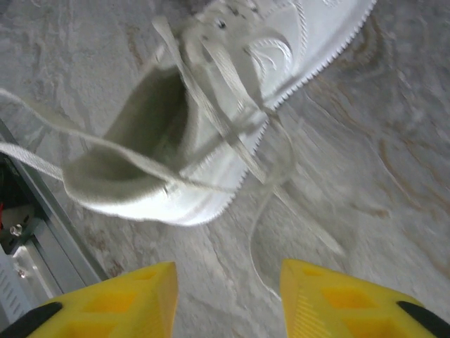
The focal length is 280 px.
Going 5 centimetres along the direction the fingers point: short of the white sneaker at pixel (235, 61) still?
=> Yes.
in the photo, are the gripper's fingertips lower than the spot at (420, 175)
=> Yes.
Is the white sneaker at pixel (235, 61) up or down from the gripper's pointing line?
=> Up.
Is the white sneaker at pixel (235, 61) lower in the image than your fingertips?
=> No.
